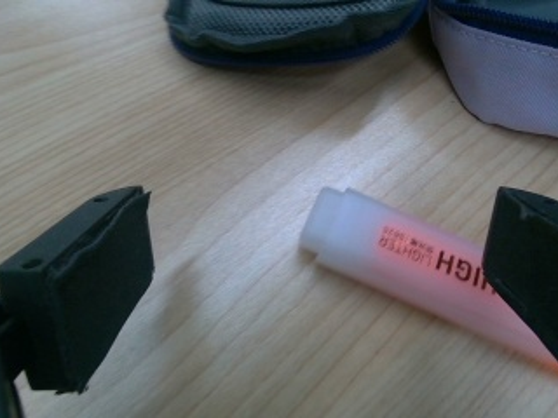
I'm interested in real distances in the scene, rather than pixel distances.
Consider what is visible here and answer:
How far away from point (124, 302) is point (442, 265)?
84 millimetres

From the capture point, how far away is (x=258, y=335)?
4.46 inches

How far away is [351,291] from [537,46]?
100 mm

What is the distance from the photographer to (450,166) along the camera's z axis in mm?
138

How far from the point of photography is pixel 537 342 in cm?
10.4

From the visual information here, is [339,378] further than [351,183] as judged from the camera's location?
No

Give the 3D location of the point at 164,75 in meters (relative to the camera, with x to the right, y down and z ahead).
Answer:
(-0.045, -0.053, 0.151)

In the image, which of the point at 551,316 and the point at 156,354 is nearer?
the point at 551,316

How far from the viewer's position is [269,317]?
0.115 m

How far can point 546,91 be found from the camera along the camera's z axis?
4.98 inches

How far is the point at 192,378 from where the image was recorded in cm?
10.8

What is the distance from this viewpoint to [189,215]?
0.128m

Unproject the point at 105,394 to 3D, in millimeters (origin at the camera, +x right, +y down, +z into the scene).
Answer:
(-48, 52, 107)

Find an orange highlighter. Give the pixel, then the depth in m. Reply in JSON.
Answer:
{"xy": [412, 262], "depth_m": 0.108}

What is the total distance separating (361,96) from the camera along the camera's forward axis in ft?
0.491

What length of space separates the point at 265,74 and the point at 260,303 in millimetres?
91

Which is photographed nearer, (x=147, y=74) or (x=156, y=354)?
(x=156, y=354)
